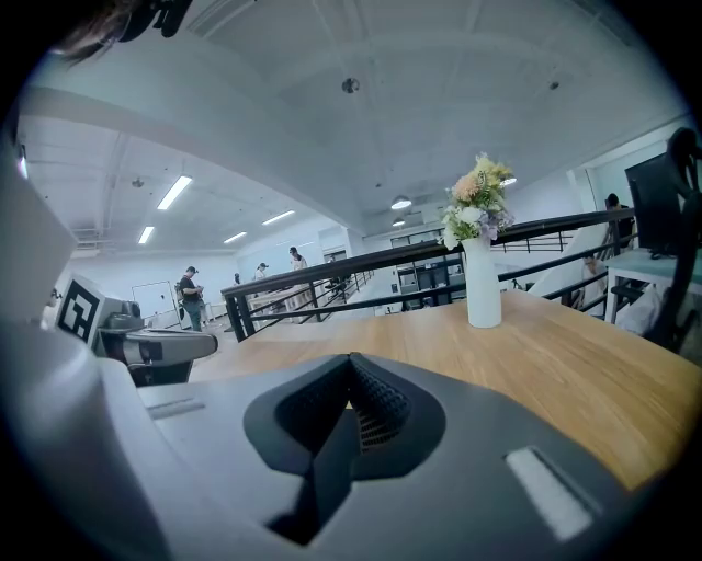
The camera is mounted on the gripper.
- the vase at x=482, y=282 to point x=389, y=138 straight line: 3.72 meters
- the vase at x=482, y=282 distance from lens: 0.36 meters
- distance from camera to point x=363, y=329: 0.57 meters
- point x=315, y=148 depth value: 2.57 meters
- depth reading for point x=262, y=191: 3.64 meters
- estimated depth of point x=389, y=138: 2.80 meters
